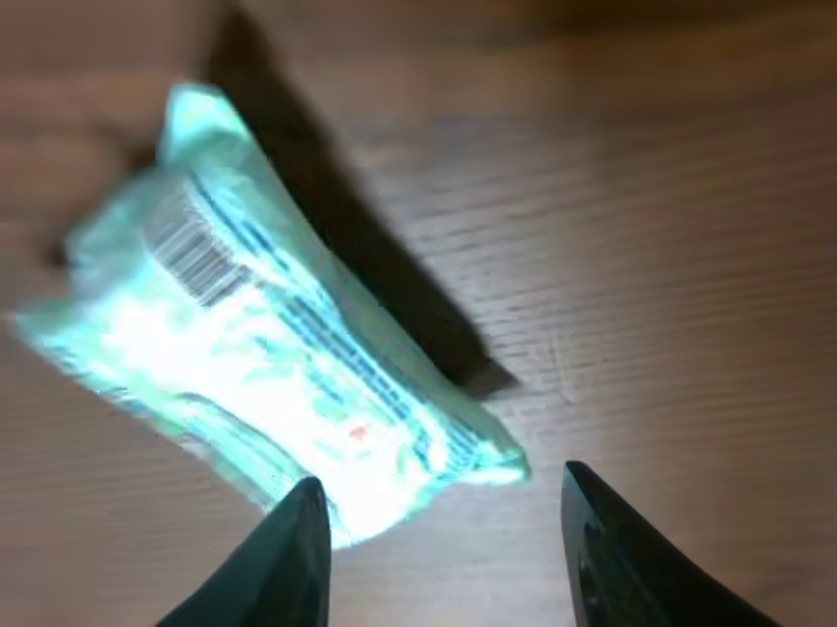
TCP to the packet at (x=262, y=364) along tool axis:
0.042 m
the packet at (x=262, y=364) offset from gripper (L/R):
0.039 m to the left
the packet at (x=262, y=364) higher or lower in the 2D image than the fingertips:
higher
